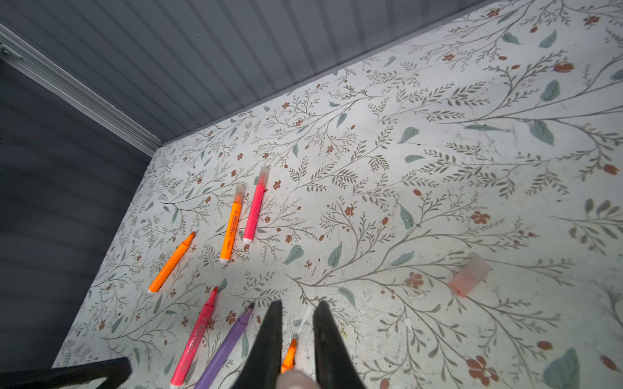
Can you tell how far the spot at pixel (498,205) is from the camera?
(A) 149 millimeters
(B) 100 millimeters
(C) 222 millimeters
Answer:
(C) 222 millimeters
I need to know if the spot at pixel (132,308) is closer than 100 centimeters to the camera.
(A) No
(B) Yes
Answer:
(B) Yes
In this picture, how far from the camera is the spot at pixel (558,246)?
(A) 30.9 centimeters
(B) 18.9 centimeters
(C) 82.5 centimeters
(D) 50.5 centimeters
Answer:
(B) 18.9 centimeters
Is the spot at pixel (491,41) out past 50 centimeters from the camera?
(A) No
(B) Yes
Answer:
(A) No
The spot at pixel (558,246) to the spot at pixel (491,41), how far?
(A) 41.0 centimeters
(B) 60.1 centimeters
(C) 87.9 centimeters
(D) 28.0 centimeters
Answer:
(D) 28.0 centimeters
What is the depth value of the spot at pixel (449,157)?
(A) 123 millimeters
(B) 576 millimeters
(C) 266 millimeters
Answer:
(C) 266 millimeters
